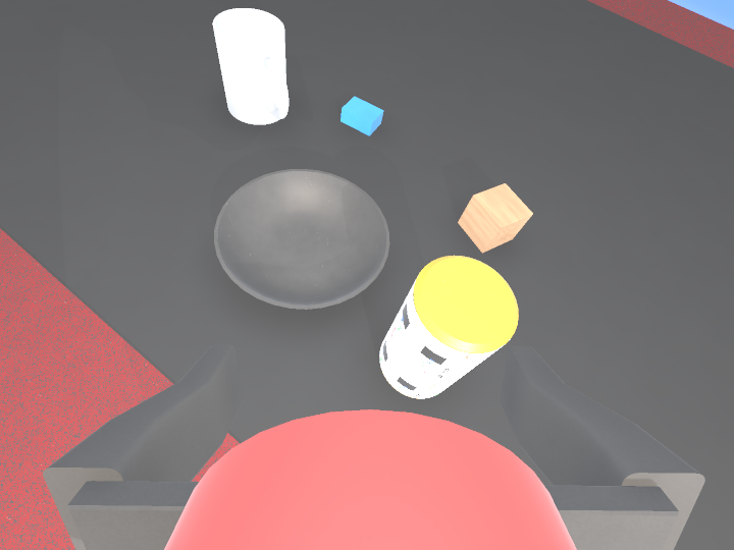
the mug at 253,64 z-depth - 387 millimeters
distance camera to the bowl at 302,238 - 370 millimeters
depth reading for the spot at pixel 638,28 - 764 millimeters
the can at 448,326 camera range - 212 millimeters
point-to-point distance the can at 448,326–the mug at 253,64 - 343 millimeters
the block at 493,217 camera range - 368 millimeters
closest to lens, the spot at pixel 122,275 or the spot at pixel 518,106 - the spot at pixel 122,275
